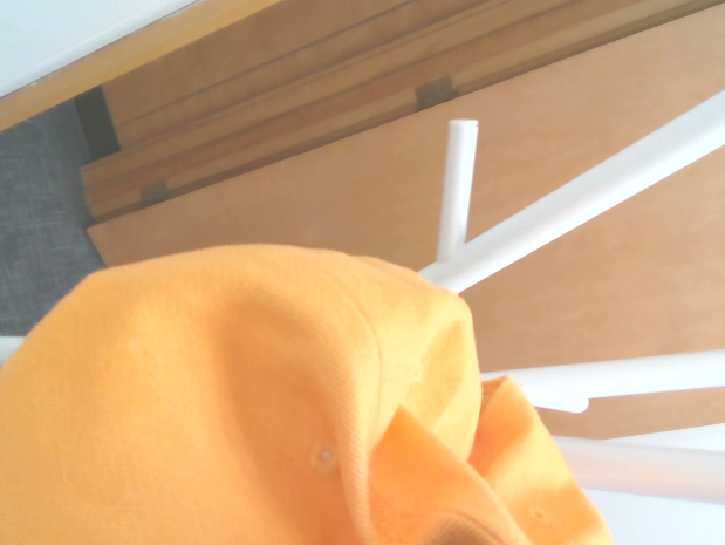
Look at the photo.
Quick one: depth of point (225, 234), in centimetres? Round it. 174 cm
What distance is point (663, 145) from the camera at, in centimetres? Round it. 29 cm
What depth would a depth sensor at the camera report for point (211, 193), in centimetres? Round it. 171 cm
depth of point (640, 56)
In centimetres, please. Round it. 134 cm
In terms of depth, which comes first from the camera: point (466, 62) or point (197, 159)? point (466, 62)
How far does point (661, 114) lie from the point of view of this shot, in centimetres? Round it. 136 cm
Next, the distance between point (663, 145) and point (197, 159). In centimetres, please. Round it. 153 cm
